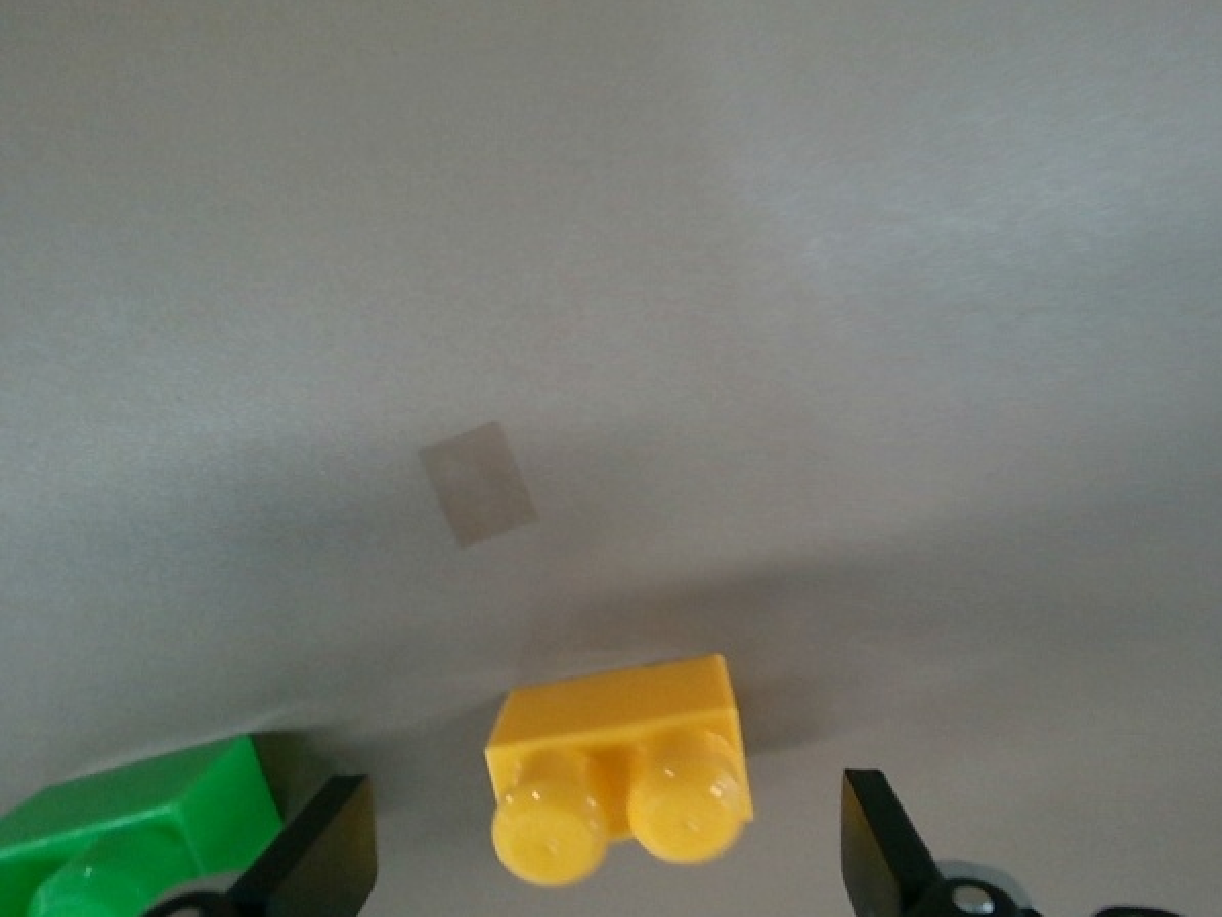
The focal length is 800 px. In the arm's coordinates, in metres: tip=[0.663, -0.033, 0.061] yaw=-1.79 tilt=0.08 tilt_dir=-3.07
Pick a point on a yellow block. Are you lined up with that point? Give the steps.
Yellow block: pixel (621, 766)
Spot straight below the gripper: (618, 701)
Gap right in the image ≈ 0.001 m
Gap up in the image ≈ -0.013 m
Image right, in the arm's axes = (cos(yaw), sin(yaw)) = (cos(-1.79), sin(-1.79)) = (-0.217, -0.976)
Image up, in the arm's axes = (-sin(yaw), cos(yaw)) = (0.976, -0.217)
Move = gap right × image right + gap up × image up = 0.001 × (-0.217, -0.976) + (-0.013) × (0.976, -0.217) = (-0.013, 0.002) m
Target = tip + move = (0.663, -0.033) + (-0.013, 0.002) = (0.650, -0.031) m
Distance to move = √((-0.013)² + 0.002²) = 0.013 m
Lined up (within 0.02 m)? 0.013 < 0.02, so yes
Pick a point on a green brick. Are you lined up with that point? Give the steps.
Green brick: pixel (129, 836)
Spot straight below the gripper: (618, 701)
Gap right in the image ≈ -0.120 m
Gap up in the image ≈ -0.025 m
Image right, in the arm's axes = (cos(yaw), sin(yaw)) = (cos(-1.79), sin(-1.79)) = (-0.217, -0.976)
Image up, in the arm's axes = (-sin(yaw), cos(yaw)) = (0.976, -0.217)
Move = gap right × image right + gap up × image up = -0.120 × (-0.217, -0.976) + (-0.025) × (0.976, -0.217) = (0.002, 0.123) m
Target = tip + move = (0.663, -0.033) + (0.002, 0.123) = (0.665, 0.090) m
Distance to move = √(0.002² + 0.123²) = 0.123 m
Lined up (within 0.02 m)? 0.123 ≥ 0.02, so no
